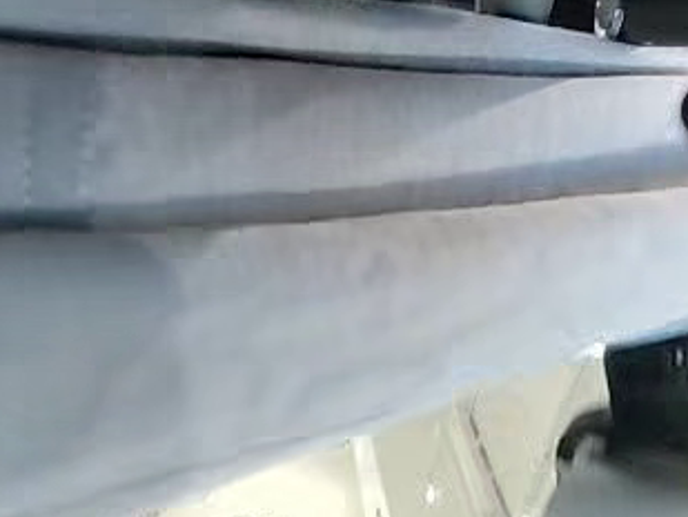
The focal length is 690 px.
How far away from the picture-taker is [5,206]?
0.09 meters

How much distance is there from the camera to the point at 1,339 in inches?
3.39

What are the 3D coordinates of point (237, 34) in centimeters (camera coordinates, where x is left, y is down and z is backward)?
(1.6, -3.5, -11.1)

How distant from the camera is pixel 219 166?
100 mm

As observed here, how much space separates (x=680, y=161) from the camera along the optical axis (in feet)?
0.39

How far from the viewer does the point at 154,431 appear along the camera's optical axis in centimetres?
9.3

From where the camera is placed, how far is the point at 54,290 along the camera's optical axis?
0.09m

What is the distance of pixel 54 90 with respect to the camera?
95 millimetres

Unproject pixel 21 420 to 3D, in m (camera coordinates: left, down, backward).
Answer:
(0.035, 0.018, -0.087)

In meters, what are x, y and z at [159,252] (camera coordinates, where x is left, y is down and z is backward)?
(0.023, -0.001, -0.093)

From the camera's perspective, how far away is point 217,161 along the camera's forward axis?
0.10 m

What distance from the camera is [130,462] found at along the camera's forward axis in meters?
0.09
